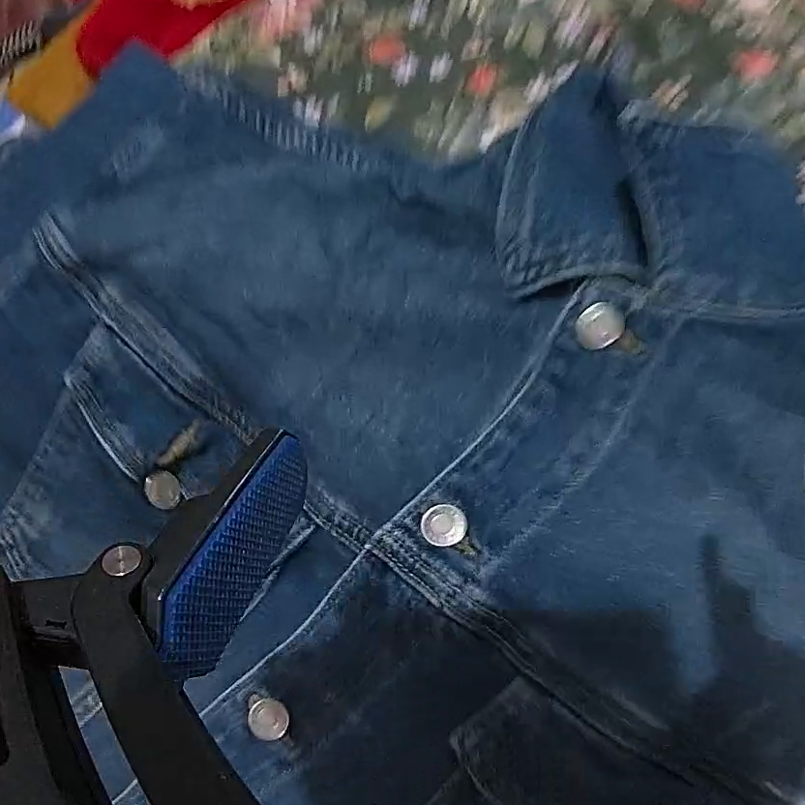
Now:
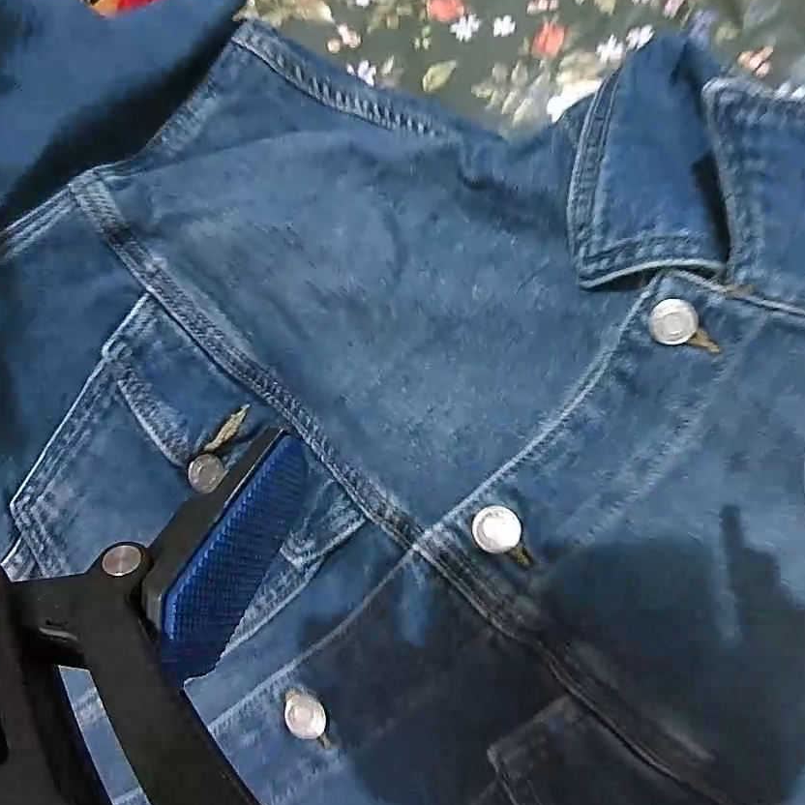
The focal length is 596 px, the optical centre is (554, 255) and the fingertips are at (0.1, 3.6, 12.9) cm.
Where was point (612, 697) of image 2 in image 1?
[566, 676]
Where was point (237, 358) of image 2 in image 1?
[186, 378]
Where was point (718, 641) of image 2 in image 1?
[664, 618]
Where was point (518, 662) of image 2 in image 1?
[472, 649]
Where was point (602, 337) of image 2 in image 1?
[533, 342]
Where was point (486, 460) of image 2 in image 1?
[426, 461]
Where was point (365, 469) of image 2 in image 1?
[312, 476]
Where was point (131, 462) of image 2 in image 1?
[95, 481]
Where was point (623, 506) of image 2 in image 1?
[561, 497]
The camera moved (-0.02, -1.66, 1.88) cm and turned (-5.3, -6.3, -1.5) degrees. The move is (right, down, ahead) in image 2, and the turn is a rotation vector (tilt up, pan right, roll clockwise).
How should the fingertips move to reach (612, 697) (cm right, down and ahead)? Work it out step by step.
Match in image 1: (566, 676)
Lens distortion: too large to triangulate
Estimated depth ≈ 14.1 cm
Right of the camera ≈ 1.7 cm
Down from the camera ≈ 13.2 cm
Offset = (right, down, depth) − fingertips = (1.7, 13.2, 14.1) − (0.1, 3.6, 12.9) = (1.6, 9.6, 1.2) cm
Is that point where the fingertips would close? no
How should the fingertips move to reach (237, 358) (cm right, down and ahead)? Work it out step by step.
Match in image 1: (186, 378)
Lens distortion: noticeable, but triangulation still works here
Corrected for the turn = (186, 378) rotated by (5.3, 6.3, 1.5) degrees = (273, 308)
Shift in y = 308 − 358 = -50 px
Pixels from centre = 308 − 255 = 53 px
Depth = (focal length × move down − pixels from centre × move ahead) / shift = (596 × (-1.66) − 53 × 1.88) / (-50) = (-989.36 − 99.64) / (-50) = -1089 / (-50) = 21.8 cm
Right of the camera ≈ -13.1 cm
Down from the camera ≈ 4.2 cm
Offset = (right, down, depth) − fingertips = (-13.1, 4.2, 21.8) − (0.1, 3.6, 12.9) = (-13.2, 0.6, 8.9) cm
Is that point where the fingertips would close? no
